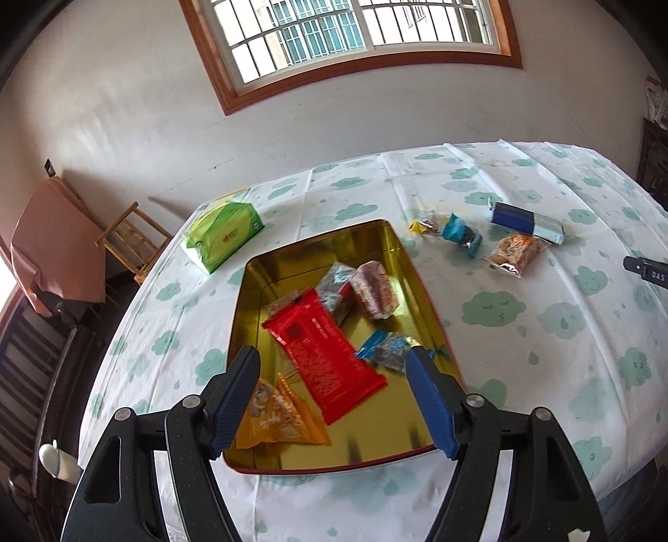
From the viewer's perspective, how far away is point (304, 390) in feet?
0.712

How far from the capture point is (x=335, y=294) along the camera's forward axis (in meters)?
0.250

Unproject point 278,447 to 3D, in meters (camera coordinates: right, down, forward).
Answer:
(-0.047, 0.141, 0.184)

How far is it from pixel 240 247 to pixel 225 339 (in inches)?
7.40

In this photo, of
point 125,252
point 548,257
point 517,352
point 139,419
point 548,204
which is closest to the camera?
point 139,419

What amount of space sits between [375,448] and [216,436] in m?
0.150

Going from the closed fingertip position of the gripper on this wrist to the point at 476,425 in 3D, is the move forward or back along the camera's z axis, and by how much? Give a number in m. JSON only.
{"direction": "back", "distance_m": 0.071}

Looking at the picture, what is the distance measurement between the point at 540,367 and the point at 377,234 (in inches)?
8.95

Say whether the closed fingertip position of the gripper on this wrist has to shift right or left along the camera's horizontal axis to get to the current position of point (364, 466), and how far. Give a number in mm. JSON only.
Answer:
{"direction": "right", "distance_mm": 19}

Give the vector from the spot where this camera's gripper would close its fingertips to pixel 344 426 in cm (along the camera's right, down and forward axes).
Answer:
(0.9, 8.2, 5.7)

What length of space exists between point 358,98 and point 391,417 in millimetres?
1226

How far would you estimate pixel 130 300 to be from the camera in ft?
5.462

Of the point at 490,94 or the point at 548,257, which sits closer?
the point at 548,257

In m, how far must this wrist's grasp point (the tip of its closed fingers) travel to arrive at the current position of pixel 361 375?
0.086

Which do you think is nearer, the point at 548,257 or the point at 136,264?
the point at 548,257

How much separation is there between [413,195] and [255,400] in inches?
14.59

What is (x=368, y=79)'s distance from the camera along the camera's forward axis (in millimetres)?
877

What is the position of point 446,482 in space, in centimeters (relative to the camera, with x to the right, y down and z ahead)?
(8.2, 14.5, 13.1)

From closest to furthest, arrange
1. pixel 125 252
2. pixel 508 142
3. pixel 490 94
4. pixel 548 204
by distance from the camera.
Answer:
pixel 548 204
pixel 508 142
pixel 490 94
pixel 125 252

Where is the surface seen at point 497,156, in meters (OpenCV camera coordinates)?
(0.364, -0.282, 0.435)

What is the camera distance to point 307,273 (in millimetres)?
323

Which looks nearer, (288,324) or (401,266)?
(288,324)

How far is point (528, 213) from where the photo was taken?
26.4cm

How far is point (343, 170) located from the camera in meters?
0.538

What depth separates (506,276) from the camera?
238 millimetres

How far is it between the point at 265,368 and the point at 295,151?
46.61 inches

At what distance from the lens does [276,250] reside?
296 mm
